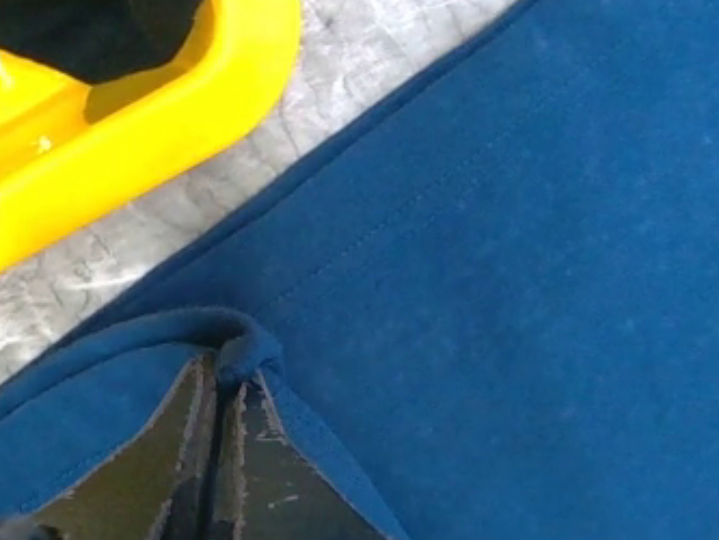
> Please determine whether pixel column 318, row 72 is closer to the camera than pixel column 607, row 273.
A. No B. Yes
B
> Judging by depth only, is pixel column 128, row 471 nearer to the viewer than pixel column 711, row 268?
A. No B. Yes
B
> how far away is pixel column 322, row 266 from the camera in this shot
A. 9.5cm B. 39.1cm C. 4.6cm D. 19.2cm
D
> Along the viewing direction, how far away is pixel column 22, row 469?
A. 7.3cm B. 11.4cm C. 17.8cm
C
